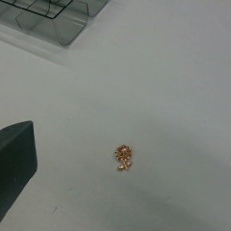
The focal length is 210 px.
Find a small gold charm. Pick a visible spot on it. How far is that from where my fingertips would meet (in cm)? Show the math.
Where the fingertips would meet: pixel (131, 127), depth ≈ 11.2 cm
Small gold charm: pixel (123, 158), depth ≈ 18.4 cm
Forward = object depth − fingertip depth = 18.4 − 11.2 = 7.2 cm
Right of the fingertips ≈ -0.1 cm
Down from the fingertips ≈ 3.1 cm
Total distance = √(forward² + right² + down²) = √(7.2² + (-0.1)² + 3.1²) = 7.8 cm
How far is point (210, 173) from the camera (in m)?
0.176
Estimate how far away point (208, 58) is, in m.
0.241
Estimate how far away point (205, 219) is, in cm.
16.0
